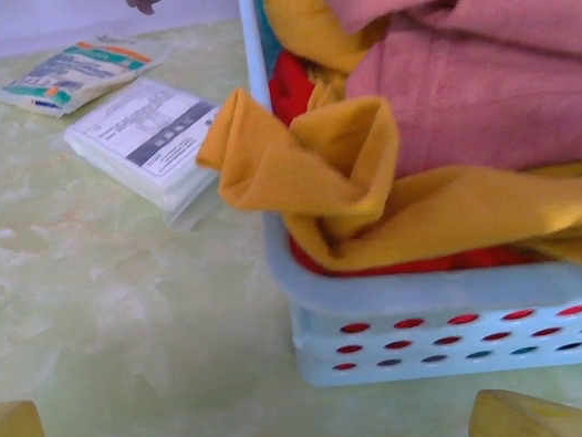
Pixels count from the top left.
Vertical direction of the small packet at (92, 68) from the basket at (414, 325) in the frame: up
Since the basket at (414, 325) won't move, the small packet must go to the right in the image to meet it.
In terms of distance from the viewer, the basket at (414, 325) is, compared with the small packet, closer.
